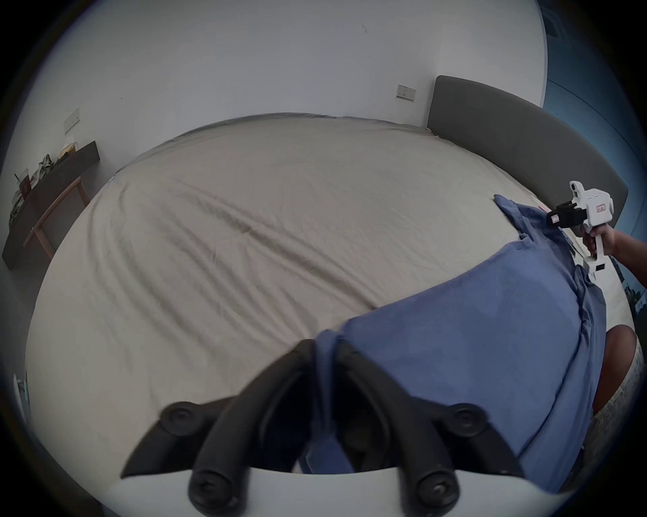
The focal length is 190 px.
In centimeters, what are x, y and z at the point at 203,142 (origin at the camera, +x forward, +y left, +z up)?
(51.0, 42.6, 41.2)

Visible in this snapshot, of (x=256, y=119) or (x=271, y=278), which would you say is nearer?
(x=271, y=278)

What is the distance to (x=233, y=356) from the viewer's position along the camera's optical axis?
11.0 centimetres

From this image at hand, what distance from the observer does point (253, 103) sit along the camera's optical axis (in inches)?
29.31

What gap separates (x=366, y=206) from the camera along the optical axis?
238mm

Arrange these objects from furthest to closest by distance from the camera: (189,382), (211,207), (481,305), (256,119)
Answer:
(256,119) > (211,207) > (481,305) > (189,382)

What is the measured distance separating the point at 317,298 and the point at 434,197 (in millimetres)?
273

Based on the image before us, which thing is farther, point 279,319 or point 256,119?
point 256,119

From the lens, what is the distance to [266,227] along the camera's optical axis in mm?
199

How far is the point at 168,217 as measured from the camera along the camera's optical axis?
0.689 feet

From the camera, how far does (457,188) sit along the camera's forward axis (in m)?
0.331

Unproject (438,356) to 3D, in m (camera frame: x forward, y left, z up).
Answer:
(0.119, -0.089, -0.076)

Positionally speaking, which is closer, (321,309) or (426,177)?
(321,309)

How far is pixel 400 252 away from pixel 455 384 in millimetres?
133

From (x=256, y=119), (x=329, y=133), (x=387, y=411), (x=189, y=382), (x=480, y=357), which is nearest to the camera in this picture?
(x=387, y=411)

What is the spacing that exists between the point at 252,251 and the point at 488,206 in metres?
0.450

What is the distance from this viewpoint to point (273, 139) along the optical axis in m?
0.466

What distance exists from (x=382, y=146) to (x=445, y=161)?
0.218 m

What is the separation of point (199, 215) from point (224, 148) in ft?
1.157

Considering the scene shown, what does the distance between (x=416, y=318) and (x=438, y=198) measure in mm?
240

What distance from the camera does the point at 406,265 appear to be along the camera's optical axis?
0.173m

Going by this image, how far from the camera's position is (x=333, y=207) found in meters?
0.230

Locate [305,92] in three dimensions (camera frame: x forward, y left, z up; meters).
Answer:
(0.786, 0.102, 0.918)
